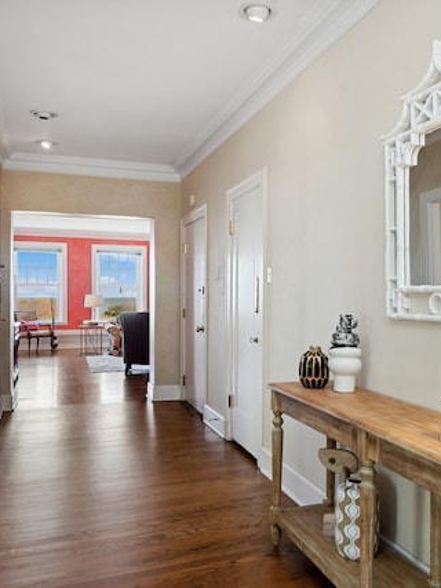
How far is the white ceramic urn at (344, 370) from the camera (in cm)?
241.4
